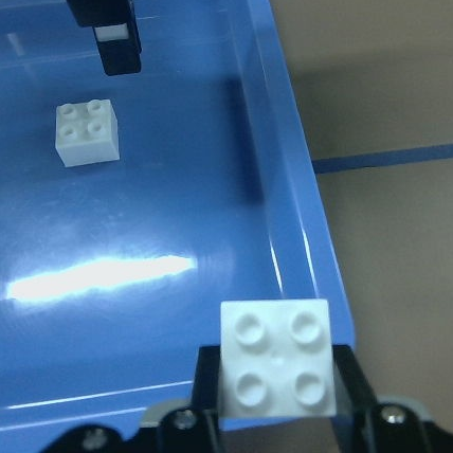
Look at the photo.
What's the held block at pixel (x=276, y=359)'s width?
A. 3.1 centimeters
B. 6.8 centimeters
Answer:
A. 3.1 centimeters
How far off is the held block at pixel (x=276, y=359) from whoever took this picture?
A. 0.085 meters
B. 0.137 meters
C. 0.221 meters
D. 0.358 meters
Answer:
B. 0.137 meters
